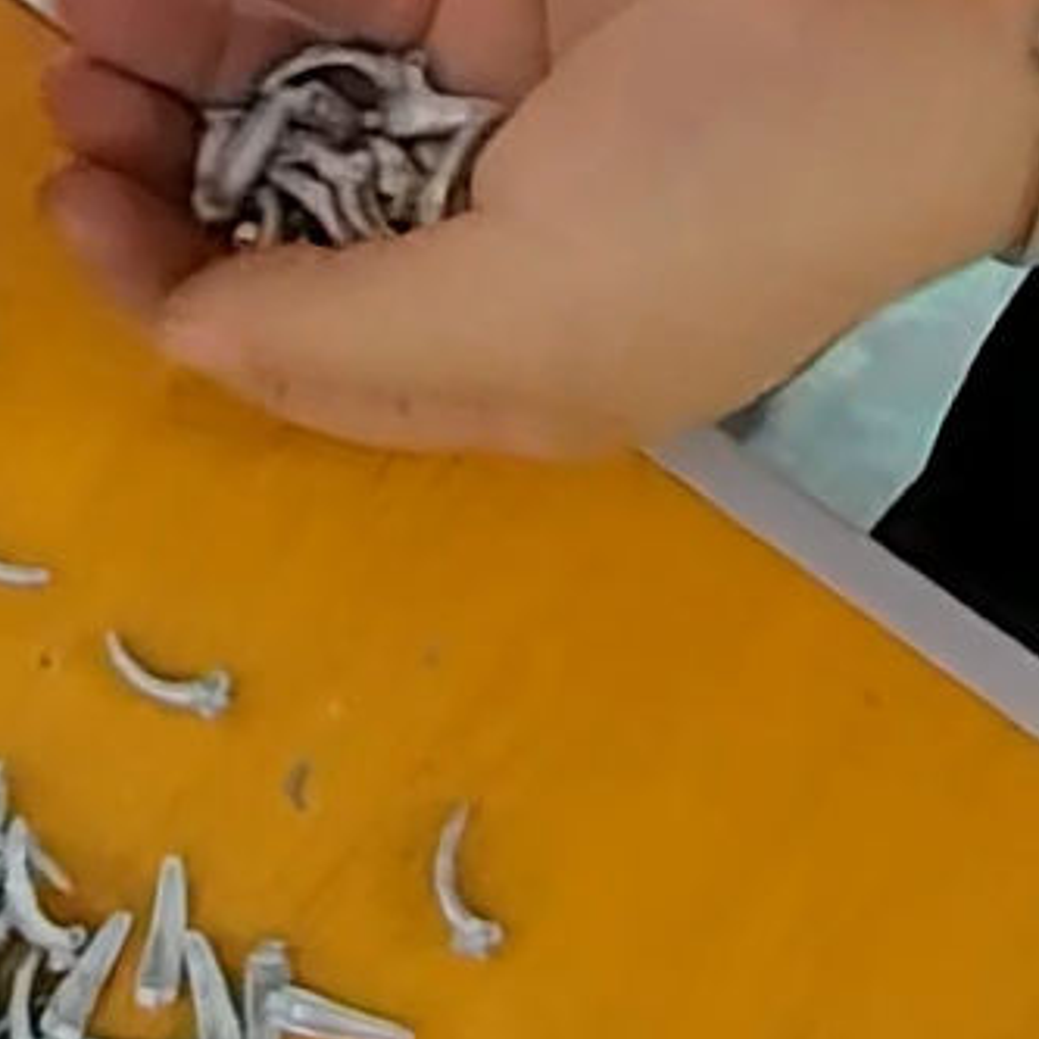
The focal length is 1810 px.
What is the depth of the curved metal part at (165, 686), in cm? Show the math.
Opposite edges: (106, 661), (232, 702)
Real size ≈ 1.9 cm
Size in the image = √((232 − 106)² + (702 − 661)²) = 133 px
Depth = focal length × real size ÷ size in the image = 1810 × 1.9 ÷ 133 = 25.9 cm
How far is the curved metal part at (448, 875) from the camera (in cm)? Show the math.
Opposite edges: (443, 822), (482, 959)
Real size ≈ 2.0 cm
Size in the image = √((482 − 443)² + (959 − 822)²) = 142 px
Depth = focal length × real size ÷ size in the image = 1810 × 2.0 ÷ 142 = 25.5 cm
